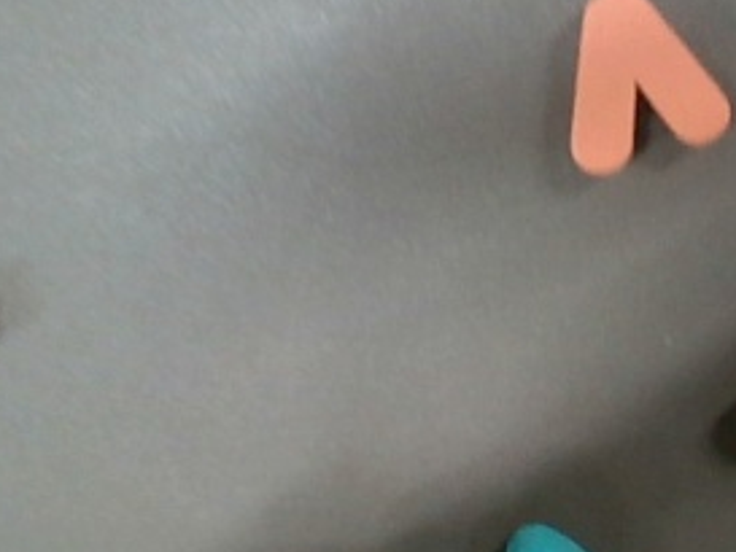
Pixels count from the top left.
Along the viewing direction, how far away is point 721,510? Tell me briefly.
About 15.7cm.

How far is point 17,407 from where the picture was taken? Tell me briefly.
17.2cm or so.

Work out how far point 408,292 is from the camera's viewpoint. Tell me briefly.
Roughly 15.8cm from the viewpoint.

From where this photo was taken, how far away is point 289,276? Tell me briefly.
16.1cm.

